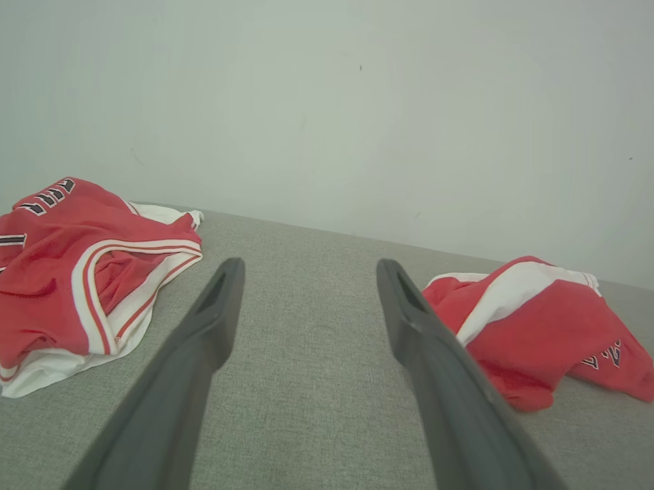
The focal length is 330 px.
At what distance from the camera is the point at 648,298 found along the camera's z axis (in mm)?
522

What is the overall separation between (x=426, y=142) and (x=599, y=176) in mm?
370

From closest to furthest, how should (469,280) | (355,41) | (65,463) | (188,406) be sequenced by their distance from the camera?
(188,406), (65,463), (469,280), (355,41)

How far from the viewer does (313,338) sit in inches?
11.27

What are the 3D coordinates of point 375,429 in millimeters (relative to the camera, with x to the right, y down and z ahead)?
(34, 130, 227)

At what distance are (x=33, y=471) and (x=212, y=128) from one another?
1.945 ft

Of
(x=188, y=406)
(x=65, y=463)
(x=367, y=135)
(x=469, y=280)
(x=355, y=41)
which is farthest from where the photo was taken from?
(x=367, y=135)

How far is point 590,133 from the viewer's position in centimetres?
66.8

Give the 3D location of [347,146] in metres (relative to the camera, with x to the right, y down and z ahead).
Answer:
(0.039, -0.192, 0.658)

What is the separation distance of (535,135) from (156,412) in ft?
2.570

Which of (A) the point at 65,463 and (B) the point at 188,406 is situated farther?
(A) the point at 65,463

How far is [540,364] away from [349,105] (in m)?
0.526

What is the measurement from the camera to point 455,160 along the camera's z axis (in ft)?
2.224

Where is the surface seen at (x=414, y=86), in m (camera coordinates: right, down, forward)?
(0.158, -0.289, 0.622)

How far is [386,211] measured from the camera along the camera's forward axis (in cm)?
71.6

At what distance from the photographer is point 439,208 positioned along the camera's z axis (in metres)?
0.717

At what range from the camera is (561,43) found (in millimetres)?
602

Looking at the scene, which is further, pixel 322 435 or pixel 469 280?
pixel 469 280

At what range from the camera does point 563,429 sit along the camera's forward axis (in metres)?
0.262

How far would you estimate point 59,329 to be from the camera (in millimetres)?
209

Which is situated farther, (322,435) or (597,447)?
(597,447)

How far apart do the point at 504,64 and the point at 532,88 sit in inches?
2.79

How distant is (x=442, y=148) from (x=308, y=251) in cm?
39.6
